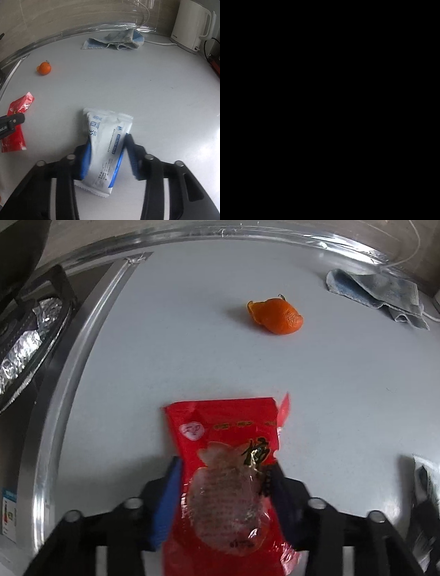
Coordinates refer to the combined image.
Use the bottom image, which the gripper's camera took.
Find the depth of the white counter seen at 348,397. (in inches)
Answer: 5.8
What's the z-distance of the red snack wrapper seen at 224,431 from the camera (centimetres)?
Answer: 12.7
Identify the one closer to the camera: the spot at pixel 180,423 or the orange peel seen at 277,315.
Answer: spot at pixel 180,423
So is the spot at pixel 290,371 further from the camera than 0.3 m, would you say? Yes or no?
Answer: No
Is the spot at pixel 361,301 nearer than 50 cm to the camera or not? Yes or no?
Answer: Yes
